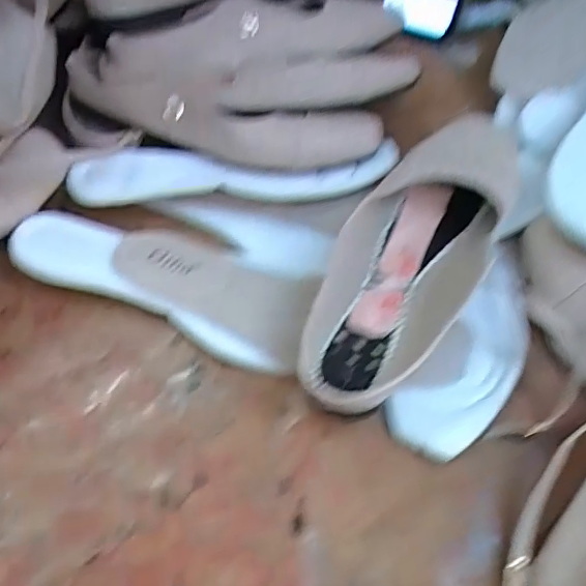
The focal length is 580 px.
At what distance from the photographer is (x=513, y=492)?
1.080 ft

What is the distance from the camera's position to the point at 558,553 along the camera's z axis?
0.29m

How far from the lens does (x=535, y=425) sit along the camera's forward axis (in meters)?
0.34

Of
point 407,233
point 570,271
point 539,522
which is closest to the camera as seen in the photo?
point 539,522

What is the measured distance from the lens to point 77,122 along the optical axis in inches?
18.86

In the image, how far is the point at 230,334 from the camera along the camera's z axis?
15.04 inches

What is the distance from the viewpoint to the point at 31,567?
31.7 centimetres

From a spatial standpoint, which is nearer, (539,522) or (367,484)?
(539,522)

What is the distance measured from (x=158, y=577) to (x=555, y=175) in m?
0.36

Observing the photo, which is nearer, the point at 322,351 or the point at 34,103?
the point at 322,351

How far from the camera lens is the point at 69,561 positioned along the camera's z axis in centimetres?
31.8

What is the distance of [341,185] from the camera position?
0.44 metres

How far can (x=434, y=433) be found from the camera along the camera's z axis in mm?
345

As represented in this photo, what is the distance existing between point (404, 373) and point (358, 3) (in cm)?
34.2

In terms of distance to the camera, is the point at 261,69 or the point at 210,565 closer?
the point at 210,565

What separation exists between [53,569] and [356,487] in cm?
17.3

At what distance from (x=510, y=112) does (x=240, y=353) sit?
296 mm

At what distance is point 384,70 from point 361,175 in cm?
9.2

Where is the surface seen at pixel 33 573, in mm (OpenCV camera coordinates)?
(-141, 152, 315)

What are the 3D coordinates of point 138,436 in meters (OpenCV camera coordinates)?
(-0.098, 0.091, 0.367)

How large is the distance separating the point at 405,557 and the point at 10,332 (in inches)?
11.48

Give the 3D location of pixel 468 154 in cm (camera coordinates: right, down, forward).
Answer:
(12.3, -9.7, 40.5)

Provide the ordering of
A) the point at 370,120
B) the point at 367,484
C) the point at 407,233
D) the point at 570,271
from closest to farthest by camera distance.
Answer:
the point at 367,484 < the point at 570,271 < the point at 407,233 < the point at 370,120
